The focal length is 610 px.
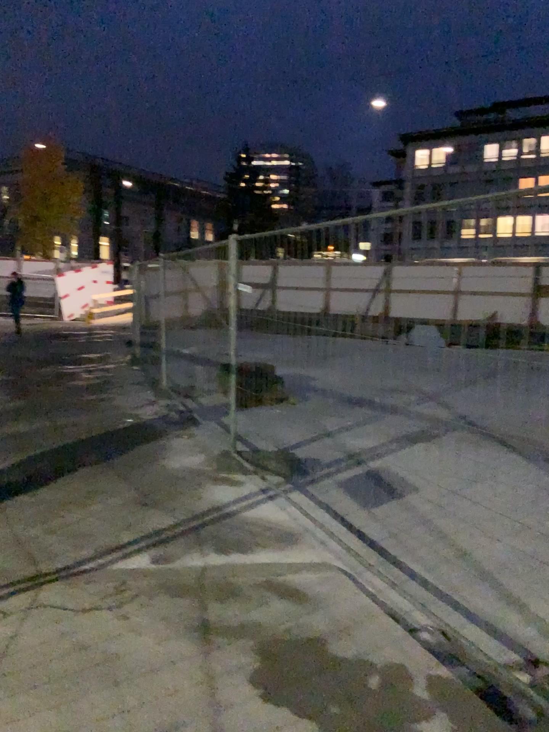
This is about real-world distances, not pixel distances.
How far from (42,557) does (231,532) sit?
1.13 m

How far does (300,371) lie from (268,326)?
64 cm

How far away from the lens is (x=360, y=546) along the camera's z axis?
12.0ft

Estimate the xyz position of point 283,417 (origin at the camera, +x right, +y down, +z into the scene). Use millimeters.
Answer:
(66, 408, 4164)

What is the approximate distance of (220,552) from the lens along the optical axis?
3.57 metres

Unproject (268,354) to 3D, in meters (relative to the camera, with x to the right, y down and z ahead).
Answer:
(-0.03, -0.02, 4.38)

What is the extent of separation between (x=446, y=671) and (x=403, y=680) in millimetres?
206

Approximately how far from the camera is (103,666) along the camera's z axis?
2410 mm

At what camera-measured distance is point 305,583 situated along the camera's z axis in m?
3.19

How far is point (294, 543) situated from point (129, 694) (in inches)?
63.5

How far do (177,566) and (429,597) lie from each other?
1.35 meters

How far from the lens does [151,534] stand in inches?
151

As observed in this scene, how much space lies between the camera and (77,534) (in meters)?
3.80

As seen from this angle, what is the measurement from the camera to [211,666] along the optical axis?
2430 millimetres

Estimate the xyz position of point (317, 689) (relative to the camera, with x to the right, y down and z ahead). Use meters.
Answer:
(0.17, 1.25, 2.29)

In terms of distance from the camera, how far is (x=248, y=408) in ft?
15.6

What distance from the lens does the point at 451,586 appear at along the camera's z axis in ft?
10.5
